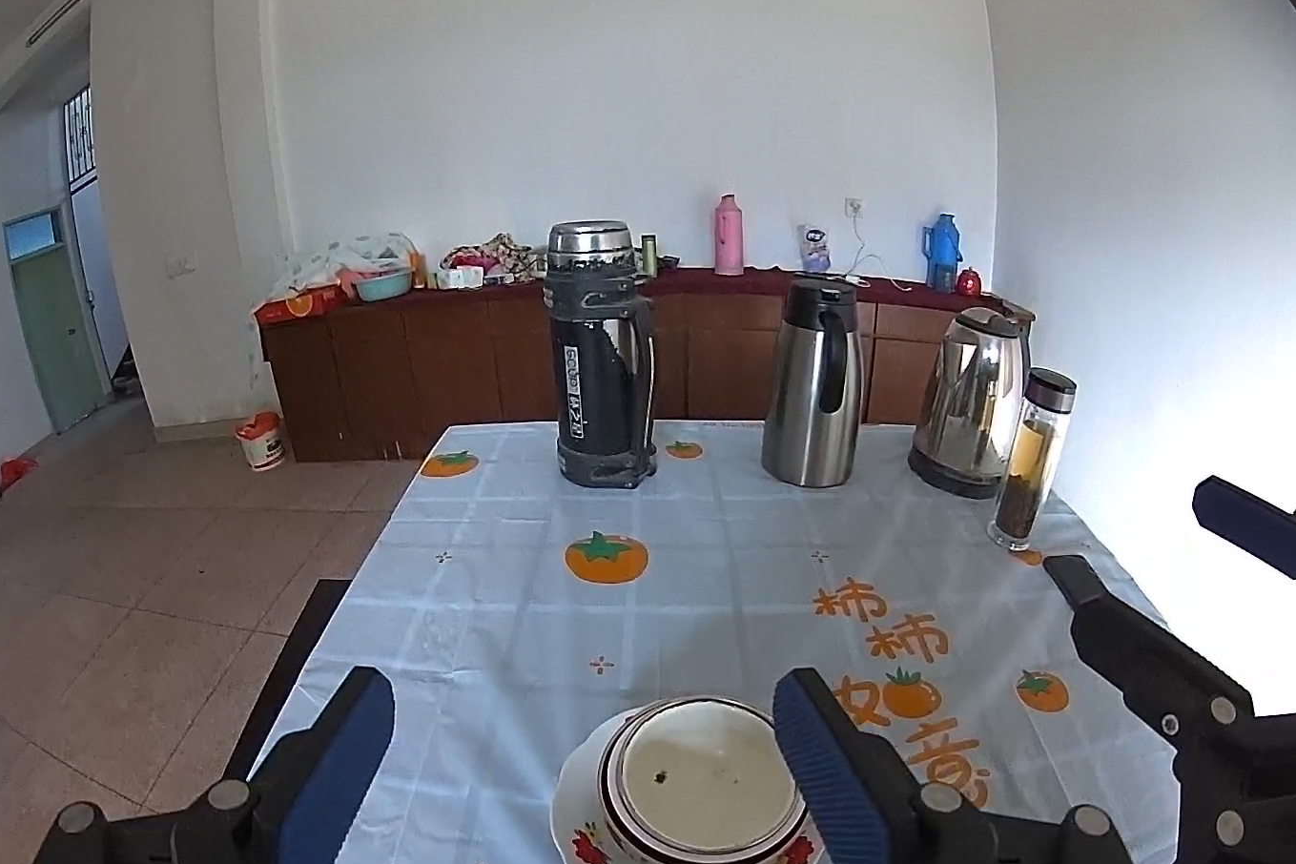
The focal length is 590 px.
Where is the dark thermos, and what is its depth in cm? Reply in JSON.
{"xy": [601, 356], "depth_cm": 67.6}
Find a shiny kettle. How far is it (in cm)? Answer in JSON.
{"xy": [973, 403], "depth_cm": 65.6}
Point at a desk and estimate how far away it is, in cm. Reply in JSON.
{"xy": [670, 615], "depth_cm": 55.3}
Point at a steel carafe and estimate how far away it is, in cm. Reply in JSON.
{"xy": [815, 384], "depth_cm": 66.9}
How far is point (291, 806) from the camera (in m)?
0.078
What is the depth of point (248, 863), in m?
0.067
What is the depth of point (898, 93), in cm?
187.9
